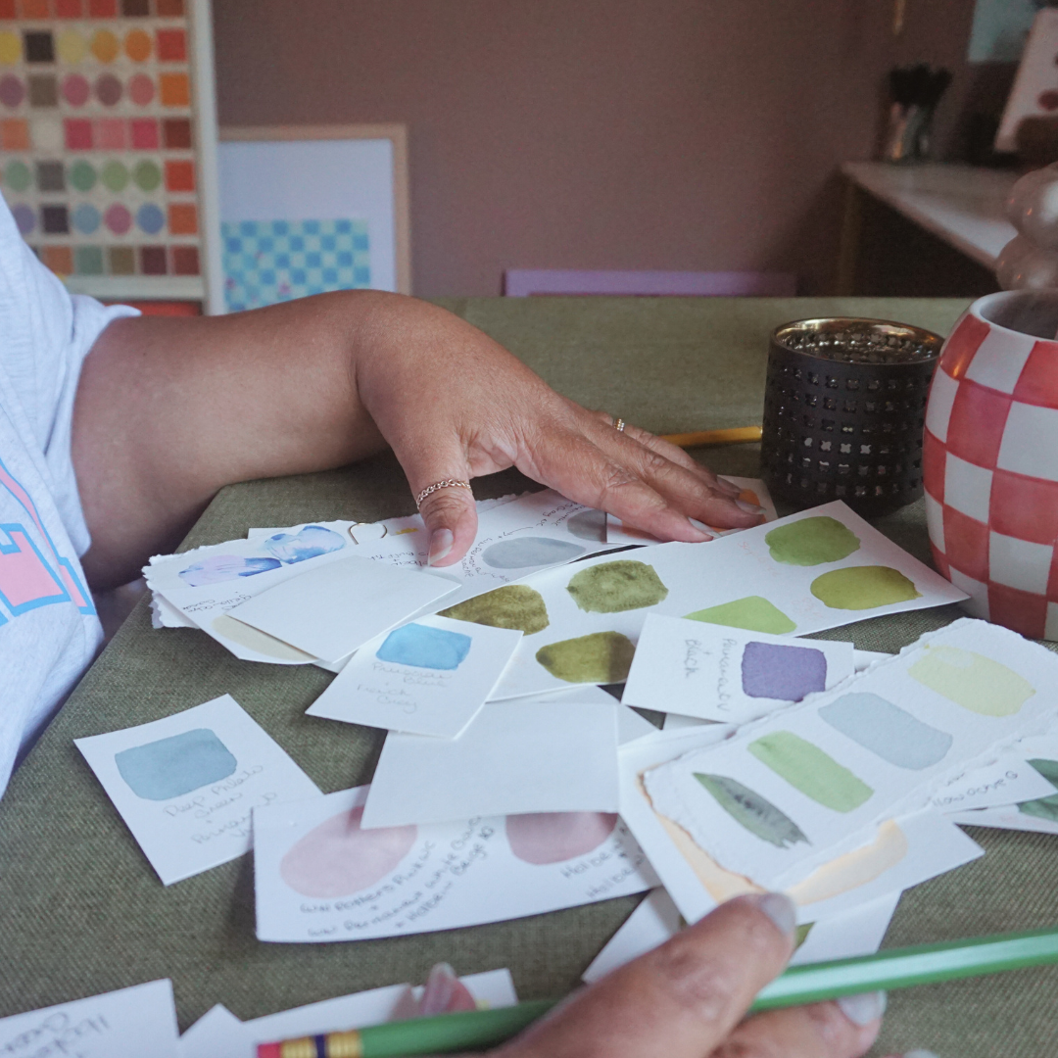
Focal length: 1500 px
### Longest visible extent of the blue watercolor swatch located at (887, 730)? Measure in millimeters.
Around 40 millimeters.

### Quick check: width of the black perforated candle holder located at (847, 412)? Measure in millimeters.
Around 71 millimeters.

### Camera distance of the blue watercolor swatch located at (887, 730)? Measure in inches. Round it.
Around 18 inches.

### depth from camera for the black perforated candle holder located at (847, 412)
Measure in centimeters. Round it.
Around 58 centimeters.

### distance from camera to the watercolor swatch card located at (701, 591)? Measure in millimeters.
Around 536 millimeters.

